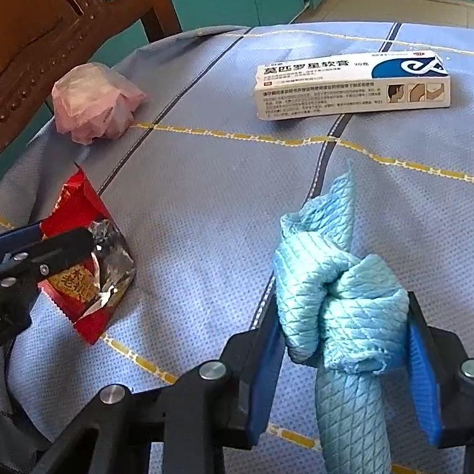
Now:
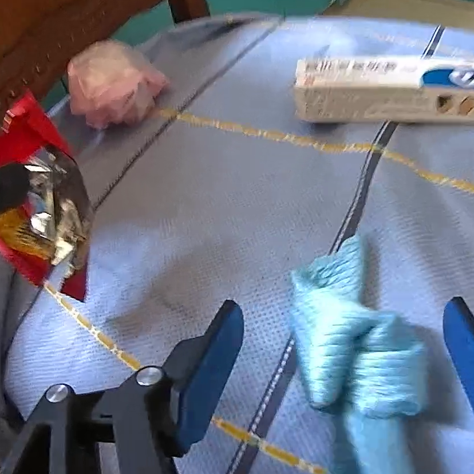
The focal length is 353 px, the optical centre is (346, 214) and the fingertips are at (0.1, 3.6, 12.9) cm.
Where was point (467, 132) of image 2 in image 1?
[421, 117]
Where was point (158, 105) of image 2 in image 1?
[136, 118]
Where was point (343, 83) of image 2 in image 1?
[299, 82]
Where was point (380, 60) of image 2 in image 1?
[334, 59]
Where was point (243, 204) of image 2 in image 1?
[214, 197]
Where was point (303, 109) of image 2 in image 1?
[263, 109]
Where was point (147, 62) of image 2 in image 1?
[124, 79]
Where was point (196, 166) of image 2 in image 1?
[172, 170]
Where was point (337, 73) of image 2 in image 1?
[294, 74]
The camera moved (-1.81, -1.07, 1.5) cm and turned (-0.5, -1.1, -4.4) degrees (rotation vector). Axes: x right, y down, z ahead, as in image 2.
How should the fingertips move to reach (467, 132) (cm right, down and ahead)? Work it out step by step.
Same point in image 1: (421, 117)
Lens distortion: too large to triangulate
Estimated depth ≈ 21.0 cm
Right of the camera ≈ 7.7 cm
Down from the camera ≈ -5.2 cm
Offset = (right, down, depth) - fingertips = (7.7, -5.2, 21.0) - (0.1, 3.6, 12.9) = (7.6, -8.8, 8.1) cm
Between the fingers? no
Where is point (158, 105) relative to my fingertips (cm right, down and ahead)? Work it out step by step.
Same point in image 1: (136, 118)
Lens distortion: too large to triangulate
Estimated depth ≈ 25.2 cm
Right of the camera ≈ -15.5 cm
Down from the camera ≈ -9.0 cm
Offset = (right, down, depth) - fingertips = (-15.5, -9.0, 25.2) - (0.1, 3.6, 12.9) = (-15.6, -12.6, 12.3) cm
Between the fingers? no
